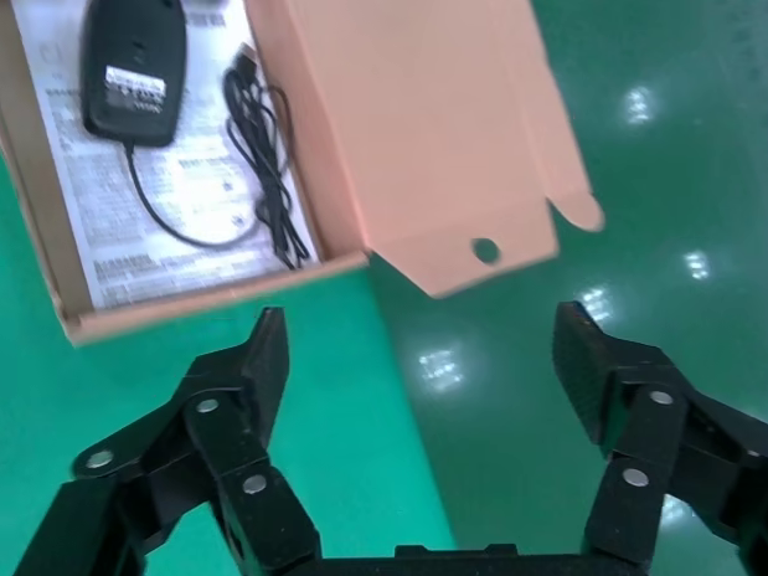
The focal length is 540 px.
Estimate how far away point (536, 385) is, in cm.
48.6
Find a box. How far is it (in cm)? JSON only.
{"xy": [437, 158], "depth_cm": 38.9}
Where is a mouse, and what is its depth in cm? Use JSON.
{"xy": [134, 30], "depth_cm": 32.8}
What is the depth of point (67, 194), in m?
0.310
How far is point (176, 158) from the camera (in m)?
0.347
